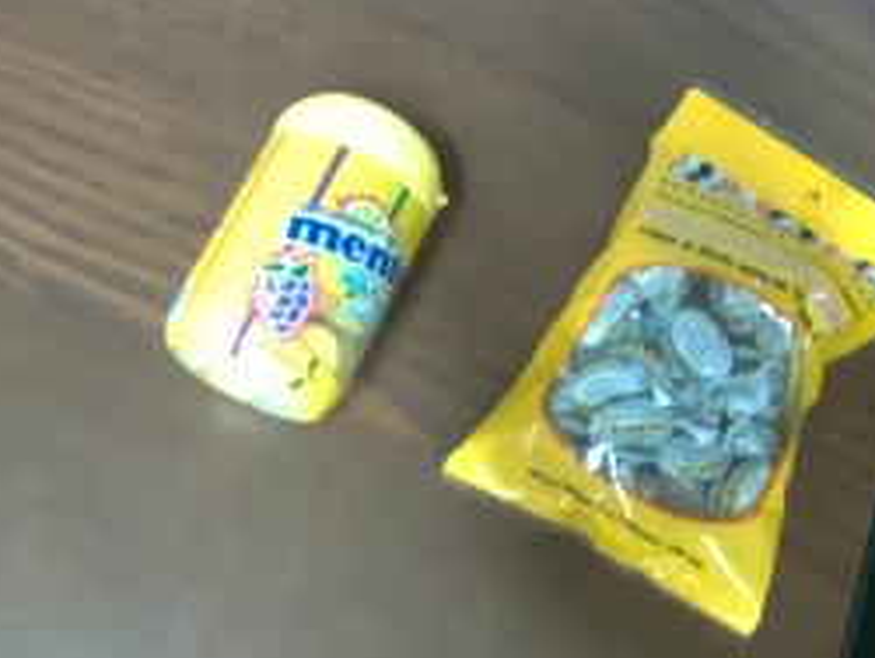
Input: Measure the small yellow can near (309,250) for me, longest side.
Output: 9.6cm end to end.
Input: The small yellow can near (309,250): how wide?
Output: Around 5.3cm across.
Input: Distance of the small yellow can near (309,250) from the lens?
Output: Around 32.9cm.
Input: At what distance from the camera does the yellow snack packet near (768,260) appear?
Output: About 38.1cm.
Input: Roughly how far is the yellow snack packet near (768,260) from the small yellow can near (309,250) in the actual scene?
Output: Straight line: 15.2cm.
